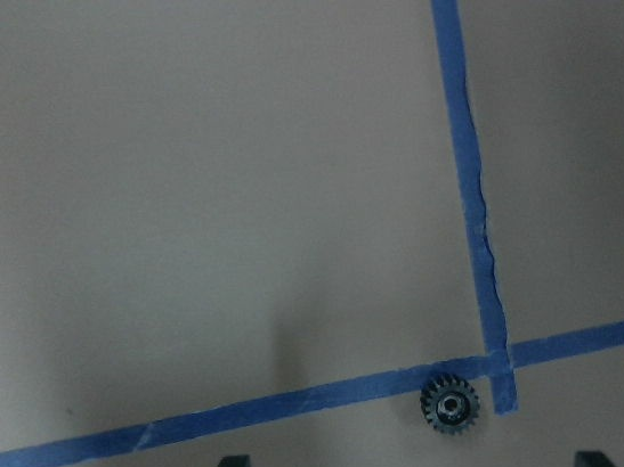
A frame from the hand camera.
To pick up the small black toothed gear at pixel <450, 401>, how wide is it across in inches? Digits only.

0.8

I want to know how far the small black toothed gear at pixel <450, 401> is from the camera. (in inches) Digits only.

8.0

